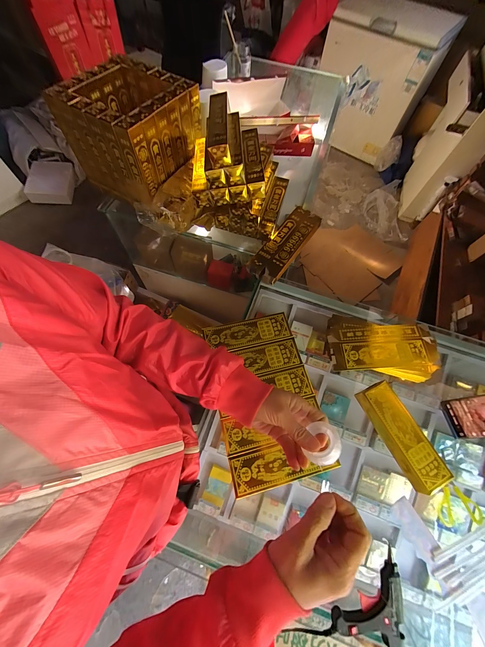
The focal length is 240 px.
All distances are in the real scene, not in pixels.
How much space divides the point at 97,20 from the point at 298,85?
1.51 m

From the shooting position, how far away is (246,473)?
1.381ft

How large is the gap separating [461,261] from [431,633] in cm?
145.5

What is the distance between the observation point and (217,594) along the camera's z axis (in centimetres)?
22.9

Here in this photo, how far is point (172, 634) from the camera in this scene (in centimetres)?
23.1

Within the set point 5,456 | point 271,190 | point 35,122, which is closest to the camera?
point 5,456

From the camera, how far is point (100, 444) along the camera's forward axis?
0.20 m

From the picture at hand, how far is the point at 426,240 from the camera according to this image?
1487 mm

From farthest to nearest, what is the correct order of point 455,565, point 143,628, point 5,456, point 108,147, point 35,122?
point 35,122 → point 108,147 → point 455,565 → point 143,628 → point 5,456

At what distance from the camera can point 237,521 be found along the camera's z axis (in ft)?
1.86

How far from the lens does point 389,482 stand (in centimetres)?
56.8

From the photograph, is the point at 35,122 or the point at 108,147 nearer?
the point at 108,147

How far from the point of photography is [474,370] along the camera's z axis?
23.16 inches

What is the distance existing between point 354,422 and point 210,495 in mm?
398

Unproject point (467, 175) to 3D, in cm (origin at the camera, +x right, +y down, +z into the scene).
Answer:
(134.5, -88.7, 142.3)

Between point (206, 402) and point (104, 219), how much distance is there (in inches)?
88.46

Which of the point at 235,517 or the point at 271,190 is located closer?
the point at 235,517

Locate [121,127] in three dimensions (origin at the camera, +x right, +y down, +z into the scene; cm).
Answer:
(-25.0, -40.5, 49.2)

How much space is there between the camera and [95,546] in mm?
173

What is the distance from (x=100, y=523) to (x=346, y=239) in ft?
6.87

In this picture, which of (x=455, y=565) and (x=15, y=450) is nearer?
(x=15, y=450)

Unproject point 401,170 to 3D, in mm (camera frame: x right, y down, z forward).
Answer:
(1270, -1221, 1902)

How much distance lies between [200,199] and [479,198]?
1642 millimetres
